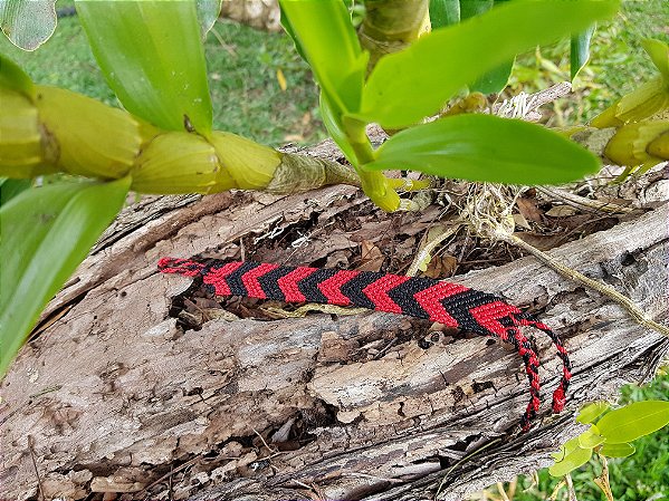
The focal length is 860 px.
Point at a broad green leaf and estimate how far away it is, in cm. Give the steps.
Pixel: (486, 152)
Opposite edges: (383, 145), (598, 161)
Size in the image = sqrt((598 - 383)^2 + (161 - 145)^2) = 216 px
Real size ≈ 7.6 cm
Depth = focal length * real size / size in the image = 860 * 7.6 / 216 = 30.3 cm
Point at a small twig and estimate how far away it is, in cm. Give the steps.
Pixel: (584, 201)
Opposite edges: (536, 189), (636, 210)
Size in the image = sqrt((636 - 536)^2 + (210 - 189)^2) = 102 px
Real size ≈ 5.5 cm
Depth = focal length * real size / size in the image = 860 * 5.5 / 102 = 46.4 cm
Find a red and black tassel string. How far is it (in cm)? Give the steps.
Pixel: (389, 301)
Opposite edges: (164, 258), (563, 348)
Size in the image = sqrt((563 - 164)^2 + (348 - 258)^2) = 409 px
Real size ≈ 20.8 cm
Depth = focal length * real size / size in the image = 860 * 20.8 / 409 = 43.7 cm
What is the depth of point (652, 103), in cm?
36.7
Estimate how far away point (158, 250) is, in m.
0.483
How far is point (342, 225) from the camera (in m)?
0.481
